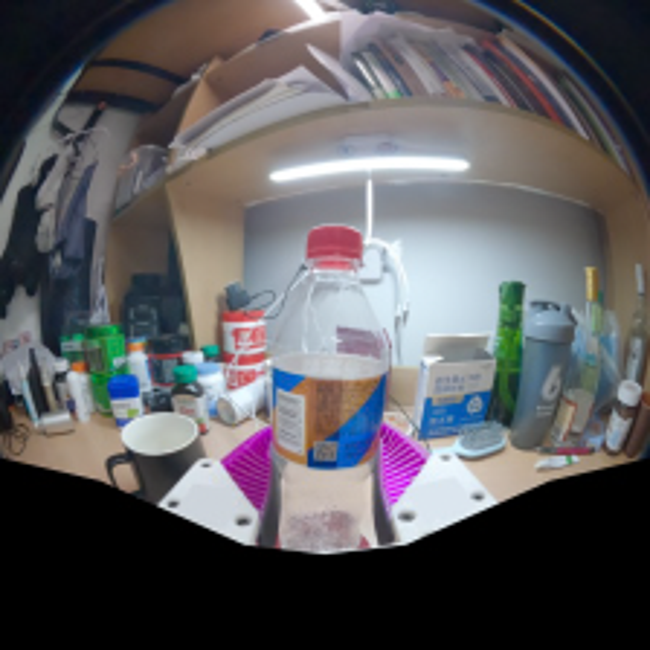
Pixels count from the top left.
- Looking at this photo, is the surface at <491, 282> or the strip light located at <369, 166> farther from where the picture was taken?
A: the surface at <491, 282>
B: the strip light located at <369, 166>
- A: the surface at <491, 282>
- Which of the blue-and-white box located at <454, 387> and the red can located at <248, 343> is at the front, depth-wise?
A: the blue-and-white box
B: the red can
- A: the blue-and-white box
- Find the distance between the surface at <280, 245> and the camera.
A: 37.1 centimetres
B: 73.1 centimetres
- B: 73.1 centimetres
